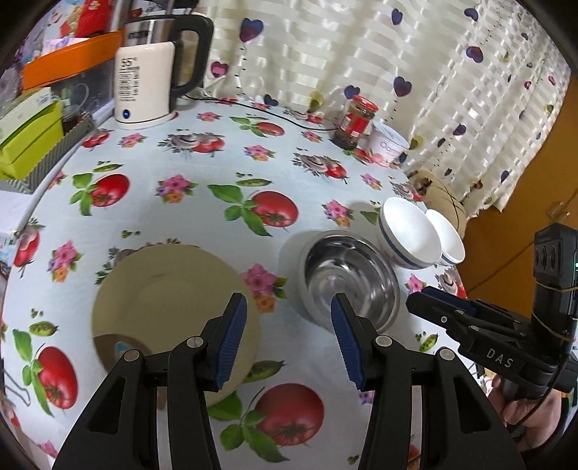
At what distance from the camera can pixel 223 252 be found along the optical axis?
0.24 m

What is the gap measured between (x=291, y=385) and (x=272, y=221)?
0.20 meters

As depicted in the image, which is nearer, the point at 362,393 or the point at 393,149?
the point at 362,393

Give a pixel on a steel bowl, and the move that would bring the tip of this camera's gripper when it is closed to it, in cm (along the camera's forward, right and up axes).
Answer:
[347, 275], offset (13.9, 7.5, -0.6)

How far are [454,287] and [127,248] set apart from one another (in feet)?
1.73

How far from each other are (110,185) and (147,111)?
185 mm

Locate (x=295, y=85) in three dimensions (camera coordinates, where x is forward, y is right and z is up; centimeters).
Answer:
(47.7, 2.1, 41.1)

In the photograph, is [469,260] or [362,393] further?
[469,260]

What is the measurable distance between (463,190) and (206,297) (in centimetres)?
107.6

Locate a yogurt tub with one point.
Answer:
(388, 145)

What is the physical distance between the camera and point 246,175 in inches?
12.87

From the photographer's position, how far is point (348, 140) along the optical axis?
1.570 ft

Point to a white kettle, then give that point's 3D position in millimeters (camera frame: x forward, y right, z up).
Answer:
(152, 80), at (263, -244, 293)

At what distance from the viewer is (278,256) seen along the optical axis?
0.26 meters

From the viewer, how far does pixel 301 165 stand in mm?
388

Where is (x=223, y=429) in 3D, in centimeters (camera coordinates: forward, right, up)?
(13.7, -5.6, -16.3)

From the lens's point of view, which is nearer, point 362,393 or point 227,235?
point 362,393

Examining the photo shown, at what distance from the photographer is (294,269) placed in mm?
256

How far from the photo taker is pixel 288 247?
10.74 inches

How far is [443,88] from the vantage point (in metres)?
0.43

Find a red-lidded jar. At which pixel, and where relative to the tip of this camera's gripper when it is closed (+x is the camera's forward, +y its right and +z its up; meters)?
(356, 123), offset (0.309, 0.158, 0.308)
